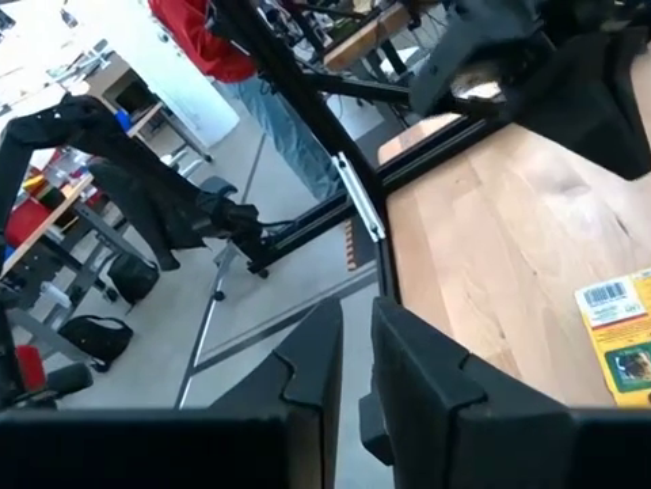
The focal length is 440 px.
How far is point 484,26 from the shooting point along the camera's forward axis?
199mm

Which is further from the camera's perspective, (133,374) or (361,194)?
(133,374)

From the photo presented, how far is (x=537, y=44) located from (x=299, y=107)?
0.461 m

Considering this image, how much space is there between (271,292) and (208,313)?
23.56 inches

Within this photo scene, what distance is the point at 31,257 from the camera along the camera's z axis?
3487 mm

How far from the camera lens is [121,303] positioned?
3.906 m

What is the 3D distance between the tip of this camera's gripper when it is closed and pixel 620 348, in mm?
304

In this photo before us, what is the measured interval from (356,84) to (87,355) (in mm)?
3253

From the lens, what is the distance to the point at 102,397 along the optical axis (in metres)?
2.977

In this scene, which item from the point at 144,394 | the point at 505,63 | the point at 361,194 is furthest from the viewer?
the point at 144,394

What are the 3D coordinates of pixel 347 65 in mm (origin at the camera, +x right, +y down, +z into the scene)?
(93, -738, 1818)

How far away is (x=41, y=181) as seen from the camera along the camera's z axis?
11.305 feet

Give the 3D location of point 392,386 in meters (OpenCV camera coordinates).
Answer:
(0.013, 0.028, 0.088)

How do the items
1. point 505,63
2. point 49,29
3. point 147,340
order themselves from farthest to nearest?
point 49,29 → point 147,340 → point 505,63

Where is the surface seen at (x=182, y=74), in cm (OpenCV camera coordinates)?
(-168.7, -200.9, 515.4)

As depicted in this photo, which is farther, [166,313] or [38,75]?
[38,75]

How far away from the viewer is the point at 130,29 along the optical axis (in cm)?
486.7

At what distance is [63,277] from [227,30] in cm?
370.4

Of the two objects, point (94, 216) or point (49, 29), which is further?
point (49, 29)

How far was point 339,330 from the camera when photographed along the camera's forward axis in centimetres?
8.8

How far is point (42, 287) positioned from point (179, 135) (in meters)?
2.744

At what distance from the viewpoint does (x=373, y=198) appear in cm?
71.4

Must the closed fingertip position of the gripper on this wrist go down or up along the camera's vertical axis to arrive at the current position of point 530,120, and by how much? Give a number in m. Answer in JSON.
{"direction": "up", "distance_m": 0.091}

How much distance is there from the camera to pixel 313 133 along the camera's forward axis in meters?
0.673

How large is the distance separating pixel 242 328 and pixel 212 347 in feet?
0.722

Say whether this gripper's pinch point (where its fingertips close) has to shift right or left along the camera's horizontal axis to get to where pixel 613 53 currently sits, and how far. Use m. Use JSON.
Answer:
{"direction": "right", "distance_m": 0.146}

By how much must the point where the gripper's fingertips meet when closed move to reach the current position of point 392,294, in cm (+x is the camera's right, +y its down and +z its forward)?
(7.4, 4.3, 43.7)
